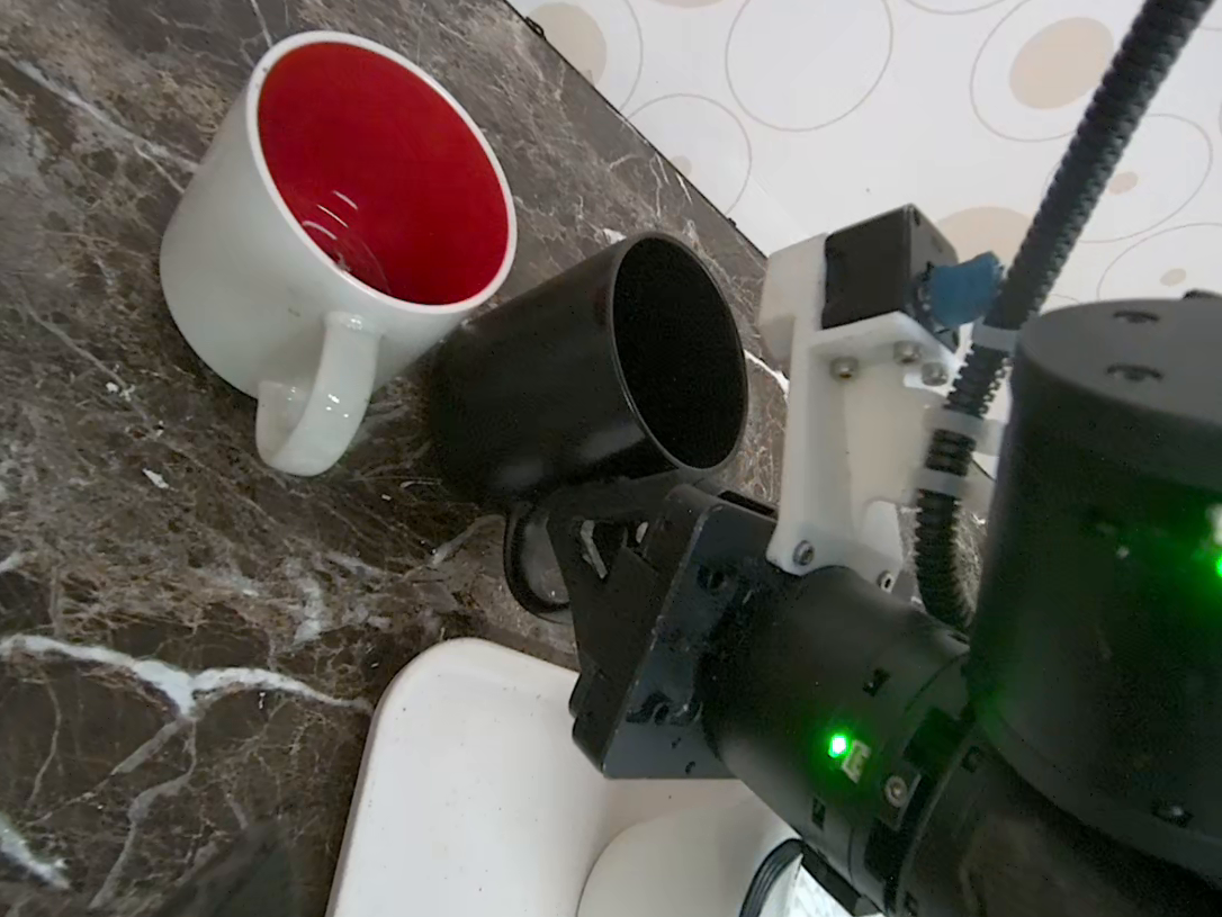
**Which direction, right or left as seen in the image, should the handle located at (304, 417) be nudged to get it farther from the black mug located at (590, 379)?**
left

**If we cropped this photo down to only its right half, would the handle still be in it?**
no

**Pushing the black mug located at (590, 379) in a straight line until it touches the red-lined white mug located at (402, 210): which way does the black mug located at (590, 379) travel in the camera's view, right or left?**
left

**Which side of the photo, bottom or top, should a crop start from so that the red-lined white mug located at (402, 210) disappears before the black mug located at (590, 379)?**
top

